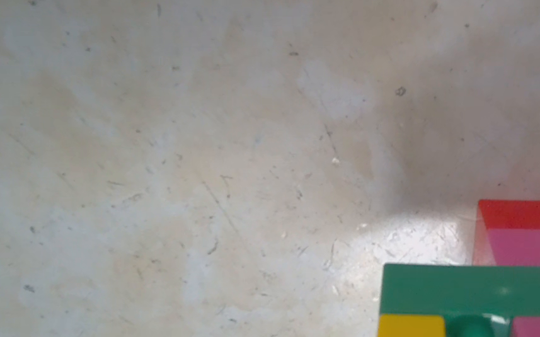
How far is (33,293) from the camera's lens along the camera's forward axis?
0.191m

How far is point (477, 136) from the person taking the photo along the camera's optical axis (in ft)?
0.406

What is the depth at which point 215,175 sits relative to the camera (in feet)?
0.502

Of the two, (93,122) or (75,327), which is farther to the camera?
(75,327)

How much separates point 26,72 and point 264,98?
0.071 metres

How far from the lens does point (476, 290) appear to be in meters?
0.091

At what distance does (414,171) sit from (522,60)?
4.7 centimetres

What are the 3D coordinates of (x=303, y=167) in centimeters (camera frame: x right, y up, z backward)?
(1.2, 0.0, -14.4)

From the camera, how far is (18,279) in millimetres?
190

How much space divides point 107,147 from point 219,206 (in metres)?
0.039

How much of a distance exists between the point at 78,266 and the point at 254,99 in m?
0.091

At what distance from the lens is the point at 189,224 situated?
0.163 m

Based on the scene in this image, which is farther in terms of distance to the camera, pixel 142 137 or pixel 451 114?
pixel 142 137

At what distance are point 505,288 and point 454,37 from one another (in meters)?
0.068

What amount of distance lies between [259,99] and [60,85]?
0.060 meters

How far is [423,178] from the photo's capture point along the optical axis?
13.4cm

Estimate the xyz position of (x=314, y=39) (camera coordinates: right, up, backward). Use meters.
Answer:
(0.014, 0.036, -0.127)

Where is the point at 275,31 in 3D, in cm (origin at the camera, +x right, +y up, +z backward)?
(0.3, 3.8, -12.9)

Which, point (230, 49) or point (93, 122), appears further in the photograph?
point (93, 122)

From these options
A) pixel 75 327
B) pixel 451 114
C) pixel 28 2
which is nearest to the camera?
pixel 451 114

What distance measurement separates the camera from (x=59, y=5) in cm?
14.4

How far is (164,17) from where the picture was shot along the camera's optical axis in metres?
0.137

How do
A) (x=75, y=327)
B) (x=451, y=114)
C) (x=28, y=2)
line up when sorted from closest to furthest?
1. (x=451, y=114)
2. (x=28, y=2)
3. (x=75, y=327)
